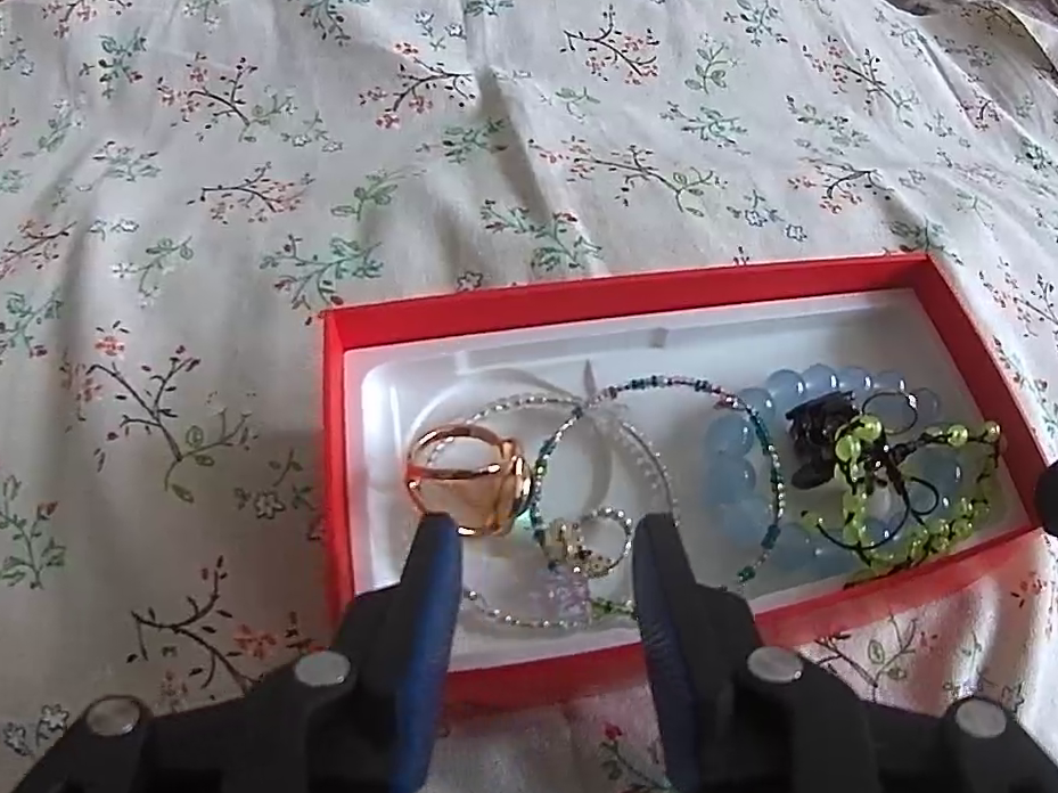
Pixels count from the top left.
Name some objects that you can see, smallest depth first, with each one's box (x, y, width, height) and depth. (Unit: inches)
rose gold ring: [404, 424, 127, 113]; 6.0 in
red box: [322, 253, 725, 456]; 6.7 in

